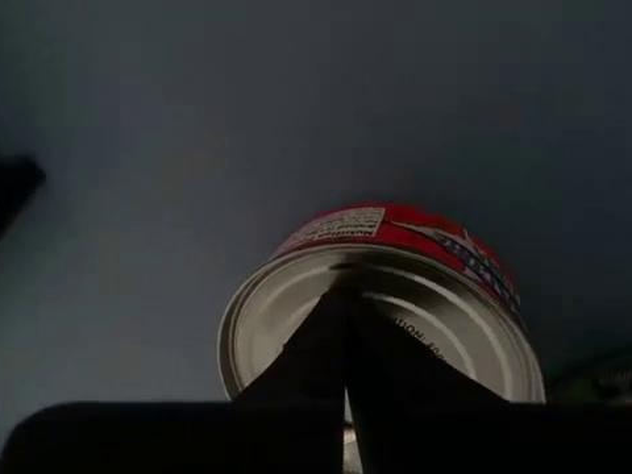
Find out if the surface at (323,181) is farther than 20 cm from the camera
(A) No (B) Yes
A
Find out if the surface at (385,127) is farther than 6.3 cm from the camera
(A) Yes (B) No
A
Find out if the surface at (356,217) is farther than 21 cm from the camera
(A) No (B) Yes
A
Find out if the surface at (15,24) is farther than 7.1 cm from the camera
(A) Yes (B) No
A
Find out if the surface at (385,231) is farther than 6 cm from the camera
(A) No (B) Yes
B
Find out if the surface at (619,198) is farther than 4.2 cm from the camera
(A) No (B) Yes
B
